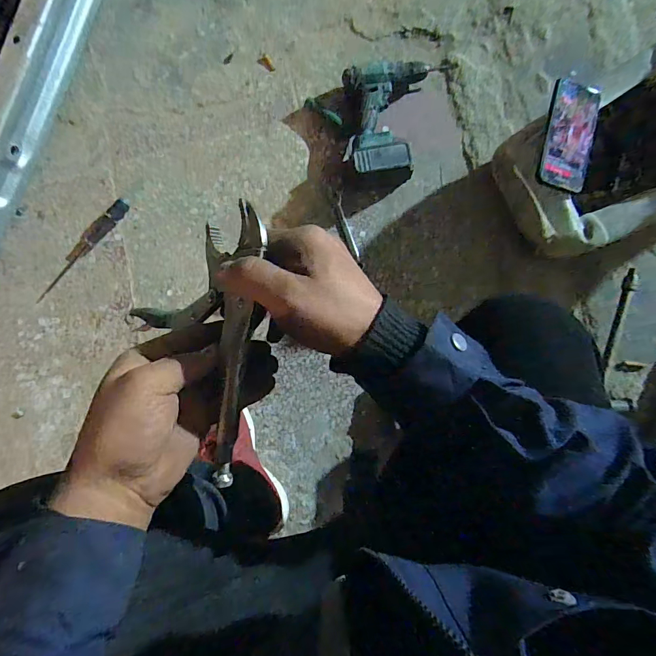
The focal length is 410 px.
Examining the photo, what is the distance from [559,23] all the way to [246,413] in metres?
0.969

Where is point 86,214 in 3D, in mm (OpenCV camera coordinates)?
(-499, -234, 804)

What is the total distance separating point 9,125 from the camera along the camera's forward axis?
1.257 feet

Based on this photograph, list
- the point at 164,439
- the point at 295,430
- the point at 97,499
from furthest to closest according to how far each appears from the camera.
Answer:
the point at 295,430, the point at 164,439, the point at 97,499

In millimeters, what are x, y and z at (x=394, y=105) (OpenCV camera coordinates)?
(130, -439, 797)

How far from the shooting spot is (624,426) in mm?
303

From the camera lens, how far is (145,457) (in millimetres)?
261

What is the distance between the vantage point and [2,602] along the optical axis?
0.713ft

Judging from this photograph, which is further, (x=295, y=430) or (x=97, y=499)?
(x=295, y=430)

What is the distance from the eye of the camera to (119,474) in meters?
0.252

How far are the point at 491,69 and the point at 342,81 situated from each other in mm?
298

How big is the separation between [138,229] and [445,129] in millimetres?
644

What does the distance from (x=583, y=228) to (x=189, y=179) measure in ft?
2.306

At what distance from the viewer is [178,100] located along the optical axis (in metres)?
0.812

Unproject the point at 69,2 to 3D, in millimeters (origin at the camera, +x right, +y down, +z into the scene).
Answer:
(-266, -334, 395)

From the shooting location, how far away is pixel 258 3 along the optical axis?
2.703 ft

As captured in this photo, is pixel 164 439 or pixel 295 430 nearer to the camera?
pixel 164 439

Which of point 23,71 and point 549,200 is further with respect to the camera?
point 549,200

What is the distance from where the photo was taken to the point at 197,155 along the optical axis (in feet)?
2.637

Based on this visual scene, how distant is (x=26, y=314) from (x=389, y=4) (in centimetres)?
96.8

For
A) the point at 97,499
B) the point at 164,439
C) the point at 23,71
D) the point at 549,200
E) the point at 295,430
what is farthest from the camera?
the point at 295,430

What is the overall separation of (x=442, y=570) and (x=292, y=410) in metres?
0.535

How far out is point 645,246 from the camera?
750 millimetres
